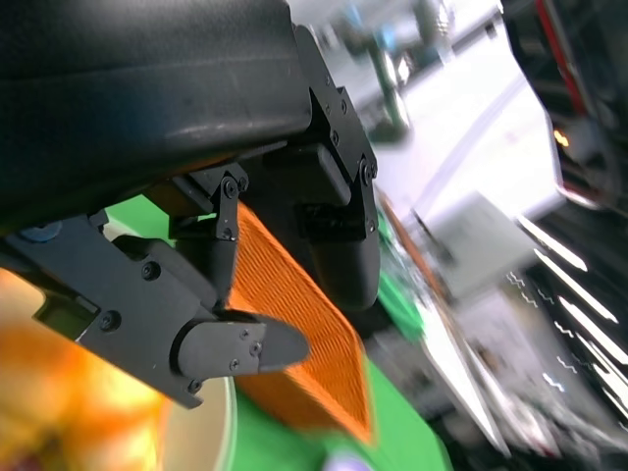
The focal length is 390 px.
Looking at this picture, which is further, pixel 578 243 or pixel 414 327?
pixel 578 243

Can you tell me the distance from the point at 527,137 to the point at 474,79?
1.600ft

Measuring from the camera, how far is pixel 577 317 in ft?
16.27

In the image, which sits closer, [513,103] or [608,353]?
[513,103]

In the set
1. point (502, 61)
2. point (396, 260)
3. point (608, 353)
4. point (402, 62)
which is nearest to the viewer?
point (396, 260)

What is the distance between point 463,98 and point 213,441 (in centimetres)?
215.8

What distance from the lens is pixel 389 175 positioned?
2.18m

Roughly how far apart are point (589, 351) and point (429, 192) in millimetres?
4227

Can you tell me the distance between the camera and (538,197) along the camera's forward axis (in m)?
2.39

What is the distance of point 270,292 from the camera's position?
0.54 meters

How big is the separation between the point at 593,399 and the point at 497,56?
4660 millimetres

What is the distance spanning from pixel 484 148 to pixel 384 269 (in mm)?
1410

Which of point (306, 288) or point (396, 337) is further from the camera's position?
point (396, 337)

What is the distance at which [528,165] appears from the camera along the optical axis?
2.27 m

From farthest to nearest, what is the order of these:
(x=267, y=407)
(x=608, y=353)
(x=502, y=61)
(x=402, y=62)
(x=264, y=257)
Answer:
(x=608, y=353), (x=502, y=61), (x=402, y=62), (x=264, y=257), (x=267, y=407)

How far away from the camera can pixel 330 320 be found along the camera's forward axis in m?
0.58

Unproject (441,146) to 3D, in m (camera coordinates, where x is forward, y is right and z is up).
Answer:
(2.144, 0.672, 0.503)

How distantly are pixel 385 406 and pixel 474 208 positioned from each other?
3.907ft

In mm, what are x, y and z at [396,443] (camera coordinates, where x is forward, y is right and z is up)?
(707, 141, -384)

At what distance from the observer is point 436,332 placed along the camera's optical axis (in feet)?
5.05

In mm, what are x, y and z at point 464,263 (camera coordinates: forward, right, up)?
(1526, 572, -108)

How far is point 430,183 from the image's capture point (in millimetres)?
2217

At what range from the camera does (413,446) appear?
2.504 ft
